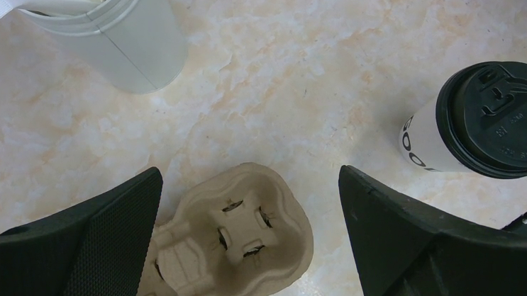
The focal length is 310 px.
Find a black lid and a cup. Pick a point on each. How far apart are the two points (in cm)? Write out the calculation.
Black lid: at (496, 107), depth ~ 22.0 cm
Cup: at (475, 132), depth ~ 21.5 cm
Difference across the image ~ 2.6 cm
Depth difference = 22.0 - 21.5 = 0.5 cm
Distance = sqrt(difference across the image**2 + depth difference**2) = sqrt(2.6**2 + 0.5**2) = 2.6 cm
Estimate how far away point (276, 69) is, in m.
0.356
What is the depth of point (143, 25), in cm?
25.4
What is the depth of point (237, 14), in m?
0.373
